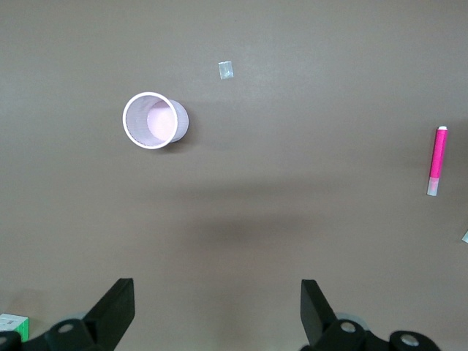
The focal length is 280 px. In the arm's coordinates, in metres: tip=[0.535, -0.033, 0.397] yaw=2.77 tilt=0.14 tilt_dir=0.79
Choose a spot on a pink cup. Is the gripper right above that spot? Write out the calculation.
Pink cup: at (153, 121)
Going straight down, the gripper lands at: (242, 165)
Gap right in the image: about -0.167 m
Gap up in the image: about 0.088 m
Image right, in the arm's axes = (cos(yaw), sin(yaw)) = (cos(2.77), sin(2.77)) = (-0.932, 0.363)
Image up, in the arm's axes = (-sin(yaw), cos(yaw)) = (-0.363, -0.932)
Move = gap right * image right + gap up * image up = -0.167 * (-0.932, 0.363) + 0.088 * (-0.363, -0.932) = (0.124, -0.143) m
New position = tip + move = (0.535, -0.033) + (0.124, -0.143) = (0.659, -0.176) m
Distance to move = sqrt(0.124^2 + (-0.143)^2) = 0.189 m
Lined up (within 0.02 m)? 0.189 >= 0.02, so no
